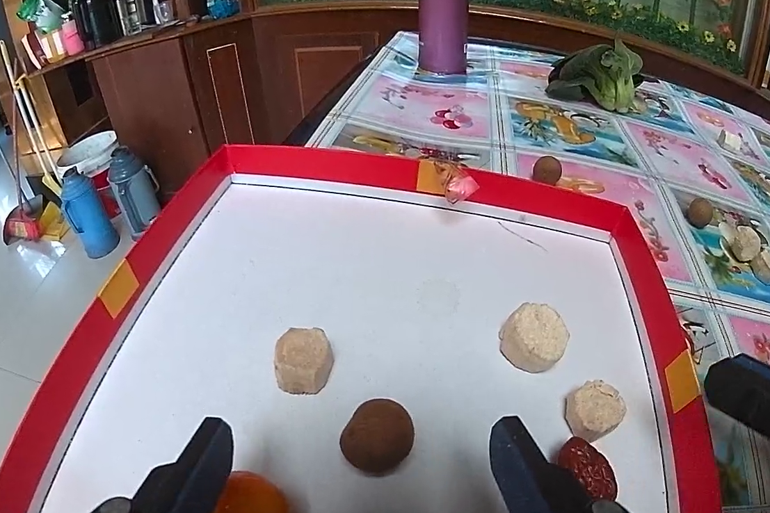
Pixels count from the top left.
Cropping steadily from the left border, which object starts losing pixels first: the red date or the brown round fruit @ (377, 437)?
(A) the red date
(B) the brown round fruit
(B) the brown round fruit
After releasing the red date, which way in the camera image should the wrist move to get to the brown round fruit @ (377, 437), left or right?
(A) right
(B) left
(B) left
Trimming one side off the image so that the part of the red-rimmed white tray @ (253, 157) is cut out, which side goes, the right or left?
(A) left
(B) right
(A) left
